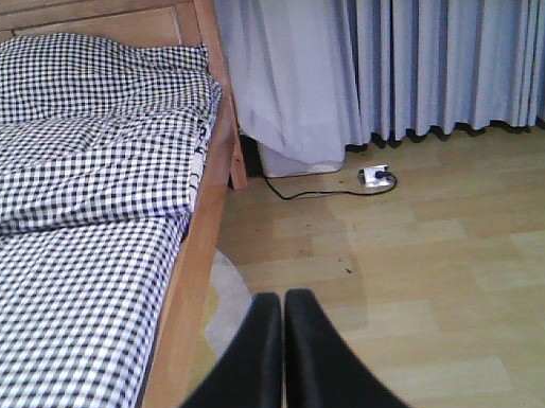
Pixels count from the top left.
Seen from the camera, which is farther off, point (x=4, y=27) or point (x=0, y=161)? Point (x=4, y=27).
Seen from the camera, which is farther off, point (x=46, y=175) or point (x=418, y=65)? Point (x=418, y=65).
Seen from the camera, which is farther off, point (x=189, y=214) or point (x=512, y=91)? Point (x=512, y=91).
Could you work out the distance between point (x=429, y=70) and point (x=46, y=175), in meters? 1.60 m.
